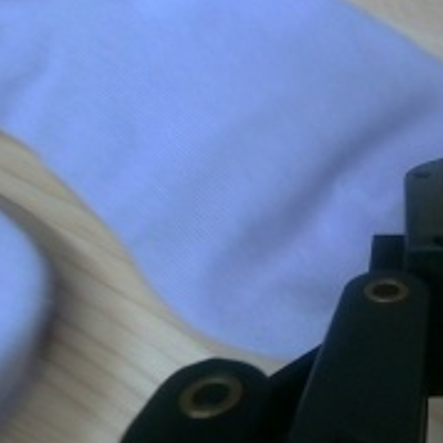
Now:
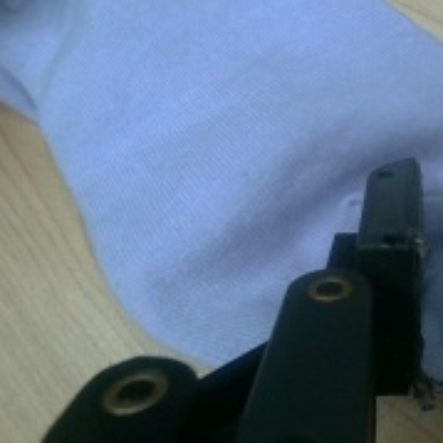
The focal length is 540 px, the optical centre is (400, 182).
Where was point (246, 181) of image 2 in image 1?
moved
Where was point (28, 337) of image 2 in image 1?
out of view
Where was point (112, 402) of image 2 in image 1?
on the gripper
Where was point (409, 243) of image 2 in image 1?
on the gripper
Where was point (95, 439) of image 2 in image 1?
on the gripper
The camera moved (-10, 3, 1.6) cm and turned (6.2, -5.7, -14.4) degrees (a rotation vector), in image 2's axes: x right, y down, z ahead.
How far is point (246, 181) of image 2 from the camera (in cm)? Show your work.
In image 1: it moved, so can't triangulate
Depth by eye ≈ 10.1 cm
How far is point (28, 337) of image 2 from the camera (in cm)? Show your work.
In image 1: out of view, so can't triangulate
Depth by eye ≈ 11.9 cm
